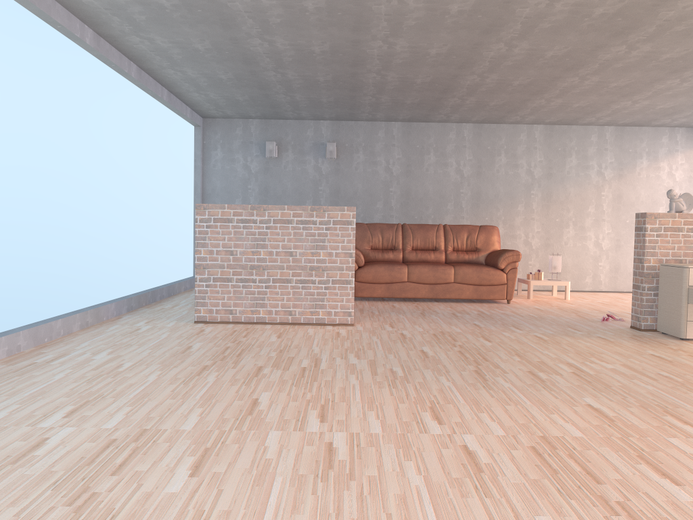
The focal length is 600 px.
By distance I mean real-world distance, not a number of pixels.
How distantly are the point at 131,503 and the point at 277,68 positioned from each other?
502cm

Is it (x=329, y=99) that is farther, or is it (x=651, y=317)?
(x=329, y=99)

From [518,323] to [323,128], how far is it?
4547 millimetres

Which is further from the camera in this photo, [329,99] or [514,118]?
[514,118]

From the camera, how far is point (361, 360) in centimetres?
391

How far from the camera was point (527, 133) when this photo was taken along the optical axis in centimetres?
889

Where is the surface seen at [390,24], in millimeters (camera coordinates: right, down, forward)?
(344, -1851, 4725)

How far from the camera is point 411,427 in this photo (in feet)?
8.47

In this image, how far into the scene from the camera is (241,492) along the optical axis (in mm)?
1911

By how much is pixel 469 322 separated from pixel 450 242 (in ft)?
7.85

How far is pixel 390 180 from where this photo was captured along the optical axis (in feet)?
29.2

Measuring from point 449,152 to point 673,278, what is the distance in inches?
173

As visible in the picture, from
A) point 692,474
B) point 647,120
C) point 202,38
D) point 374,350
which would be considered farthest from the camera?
point 647,120

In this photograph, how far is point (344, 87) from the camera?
268 inches

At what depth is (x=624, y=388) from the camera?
10.9 ft

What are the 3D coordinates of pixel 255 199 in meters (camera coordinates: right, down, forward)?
(-1.35, -0.90, 8.92)

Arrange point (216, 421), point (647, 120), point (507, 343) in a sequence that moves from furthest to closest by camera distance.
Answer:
point (647, 120) → point (507, 343) → point (216, 421)

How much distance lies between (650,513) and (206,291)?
414cm

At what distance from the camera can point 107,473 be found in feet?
6.69

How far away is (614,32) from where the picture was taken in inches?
189

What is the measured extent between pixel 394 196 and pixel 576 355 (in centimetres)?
505

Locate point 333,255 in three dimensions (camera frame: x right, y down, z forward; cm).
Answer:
(-11, -4, 530)
